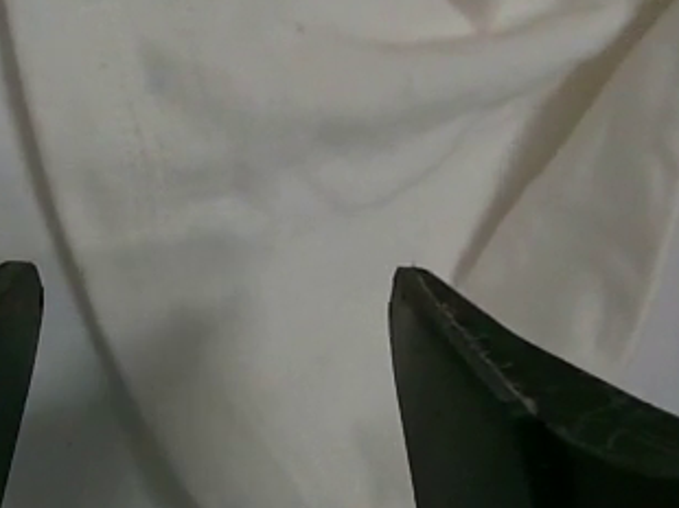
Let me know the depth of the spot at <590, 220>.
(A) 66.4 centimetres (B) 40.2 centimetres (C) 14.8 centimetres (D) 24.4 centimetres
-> D
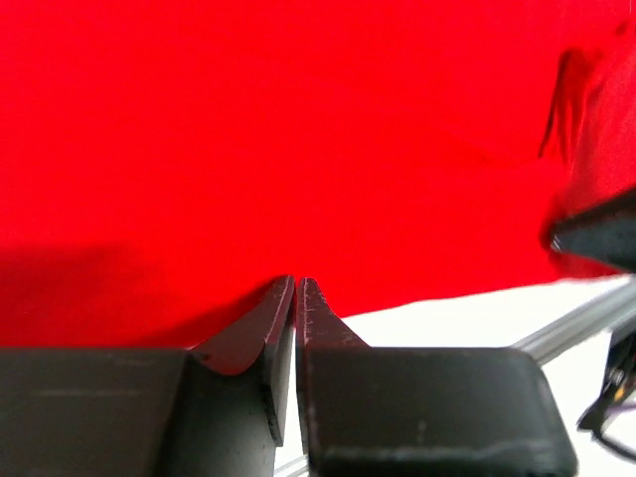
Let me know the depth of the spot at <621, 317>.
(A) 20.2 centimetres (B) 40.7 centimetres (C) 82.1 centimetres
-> B
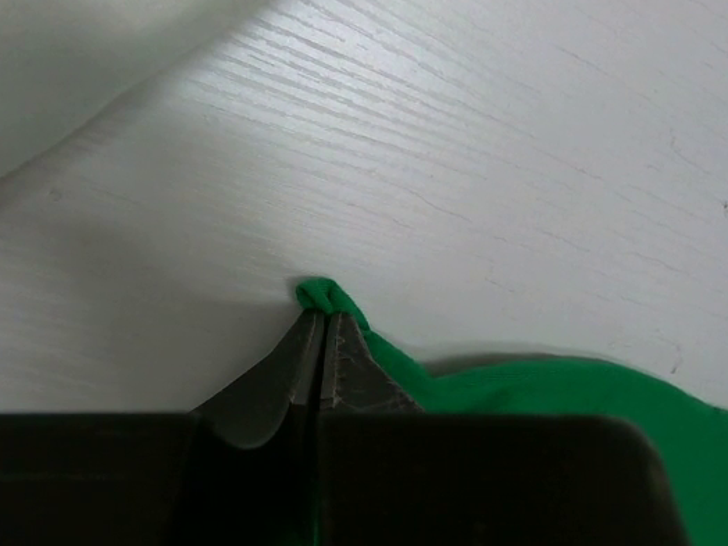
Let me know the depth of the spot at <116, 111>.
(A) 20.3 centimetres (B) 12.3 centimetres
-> B
